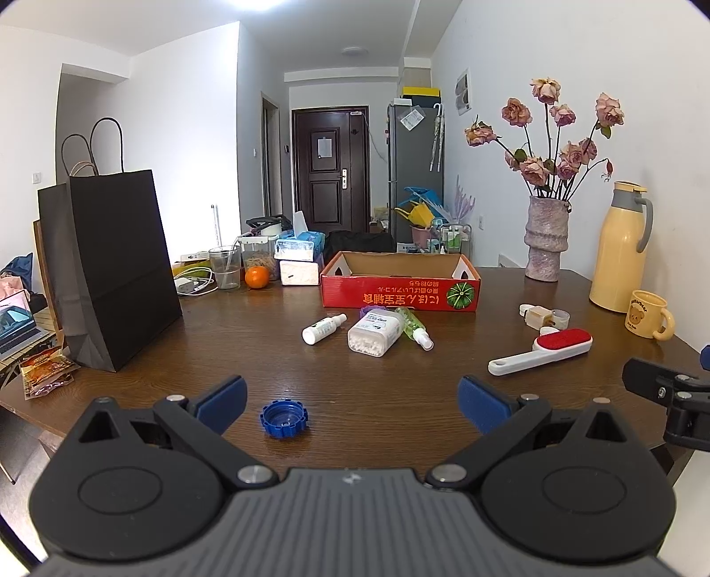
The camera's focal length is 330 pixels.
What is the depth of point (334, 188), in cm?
492.2
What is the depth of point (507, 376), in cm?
44.2
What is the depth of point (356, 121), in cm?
455.0
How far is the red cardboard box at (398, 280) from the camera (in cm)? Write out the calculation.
Physical size ≈ 32.7 cm
Opposite edges: (320, 279), (480, 283)
Apparent size = √((480 − 320)² + (283 − 279)²) = 160 px
Depth = focal length × physical size ÷ apparent size = 330 × 32.7 ÷ 160 = 67.4 cm
